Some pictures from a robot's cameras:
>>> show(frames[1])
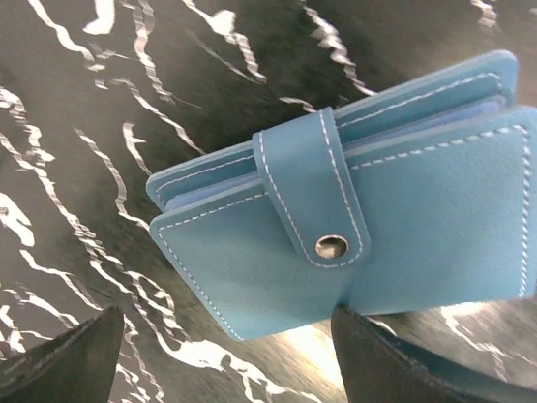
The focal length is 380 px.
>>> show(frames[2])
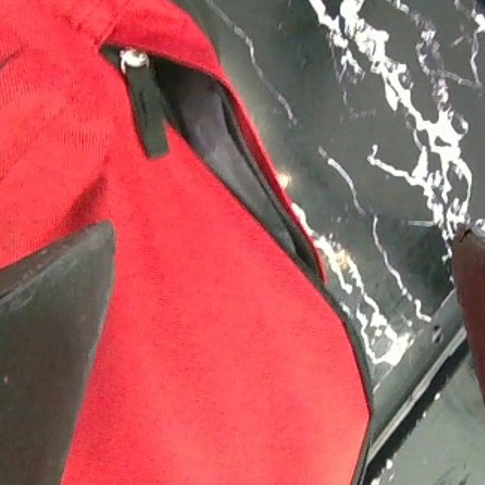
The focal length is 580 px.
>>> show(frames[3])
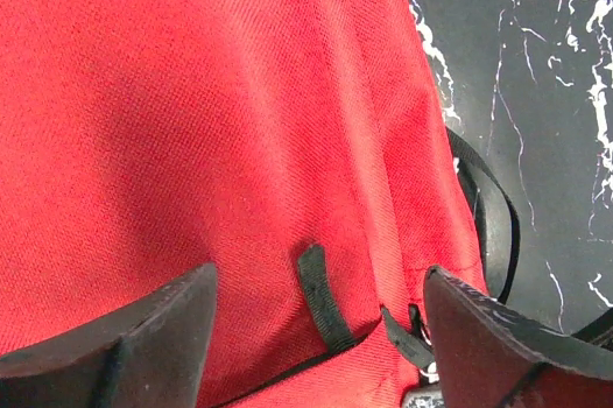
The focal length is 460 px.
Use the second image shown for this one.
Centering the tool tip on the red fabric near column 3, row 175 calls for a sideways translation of nine centimetres left.
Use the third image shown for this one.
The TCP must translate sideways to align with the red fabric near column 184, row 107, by four centimetres left.
